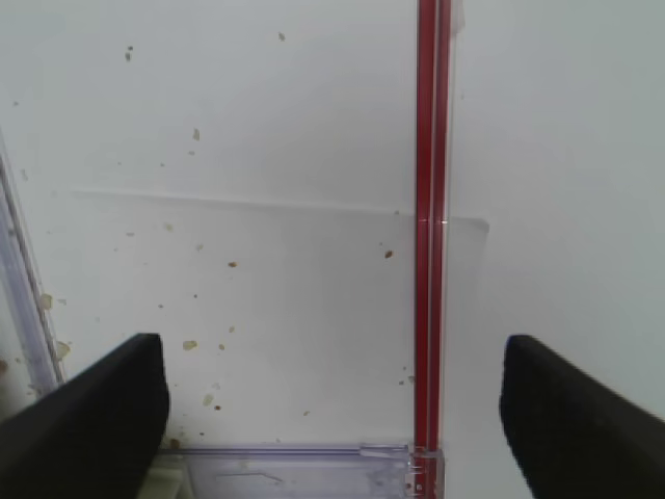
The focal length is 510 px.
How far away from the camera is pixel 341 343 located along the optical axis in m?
0.211

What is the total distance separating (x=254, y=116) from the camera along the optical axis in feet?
0.593

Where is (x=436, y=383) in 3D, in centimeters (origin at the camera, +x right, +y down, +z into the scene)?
(4.3, 6.3, 21.5)

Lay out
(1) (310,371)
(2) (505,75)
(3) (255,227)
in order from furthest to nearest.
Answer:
(1) (310,371)
(3) (255,227)
(2) (505,75)

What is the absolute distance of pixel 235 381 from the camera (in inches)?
8.67

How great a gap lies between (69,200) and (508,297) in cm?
17.4

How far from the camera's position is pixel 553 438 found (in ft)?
0.311

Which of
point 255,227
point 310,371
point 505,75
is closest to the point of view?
point 505,75

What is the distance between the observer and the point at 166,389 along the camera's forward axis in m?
0.120

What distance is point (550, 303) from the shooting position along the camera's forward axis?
20.0 centimetres

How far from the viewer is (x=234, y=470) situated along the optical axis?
0.778ft

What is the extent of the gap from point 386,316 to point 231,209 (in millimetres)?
75

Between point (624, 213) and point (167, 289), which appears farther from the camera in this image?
point (167, 289)

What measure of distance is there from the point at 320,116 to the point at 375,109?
0.020m

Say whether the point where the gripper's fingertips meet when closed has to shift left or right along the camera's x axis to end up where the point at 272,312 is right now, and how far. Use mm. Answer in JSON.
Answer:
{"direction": "left", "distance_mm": 26}

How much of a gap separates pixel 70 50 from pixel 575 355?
222 millimetres

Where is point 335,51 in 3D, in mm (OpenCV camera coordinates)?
(0, -62, 172)

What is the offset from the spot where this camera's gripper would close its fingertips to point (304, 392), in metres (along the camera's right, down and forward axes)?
(-0.013, 0.036, 0.101)

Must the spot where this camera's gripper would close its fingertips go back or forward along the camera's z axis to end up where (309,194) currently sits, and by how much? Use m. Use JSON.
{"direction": "forward", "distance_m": 0.071}

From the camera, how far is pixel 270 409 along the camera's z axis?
0.224 metres

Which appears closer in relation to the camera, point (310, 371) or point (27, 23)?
point (27, 23)

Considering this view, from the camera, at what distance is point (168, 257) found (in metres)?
0.202

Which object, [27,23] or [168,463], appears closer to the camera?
[27,23]

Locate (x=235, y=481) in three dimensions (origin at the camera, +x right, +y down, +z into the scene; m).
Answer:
(-0.047, 0.116, 0.240)

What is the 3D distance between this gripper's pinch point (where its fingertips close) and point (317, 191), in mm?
85

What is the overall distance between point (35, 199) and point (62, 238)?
0.018 metres

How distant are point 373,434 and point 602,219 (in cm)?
13.0
